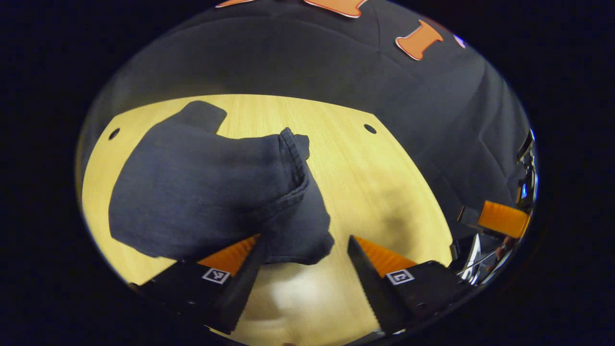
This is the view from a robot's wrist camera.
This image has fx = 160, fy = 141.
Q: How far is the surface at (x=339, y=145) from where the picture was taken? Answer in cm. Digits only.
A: 39.6
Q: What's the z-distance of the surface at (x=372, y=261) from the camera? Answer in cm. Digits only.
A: 8.9
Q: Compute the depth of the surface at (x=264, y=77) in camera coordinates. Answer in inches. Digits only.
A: 14.5
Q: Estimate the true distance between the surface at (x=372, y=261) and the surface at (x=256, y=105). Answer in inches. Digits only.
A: 19.3
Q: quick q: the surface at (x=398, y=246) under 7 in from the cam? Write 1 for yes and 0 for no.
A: 0
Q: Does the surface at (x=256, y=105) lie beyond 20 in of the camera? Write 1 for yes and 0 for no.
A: 0
